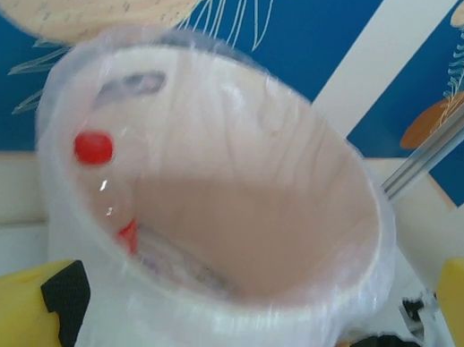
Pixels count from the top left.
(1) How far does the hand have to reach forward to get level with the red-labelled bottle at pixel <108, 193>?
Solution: 20.9cm
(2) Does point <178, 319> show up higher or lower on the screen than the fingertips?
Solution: lower
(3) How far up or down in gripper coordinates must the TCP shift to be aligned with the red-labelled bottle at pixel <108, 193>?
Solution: down: 11.2cm
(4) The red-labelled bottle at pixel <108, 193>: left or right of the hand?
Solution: left
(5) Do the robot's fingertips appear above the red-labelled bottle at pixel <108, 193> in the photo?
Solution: no
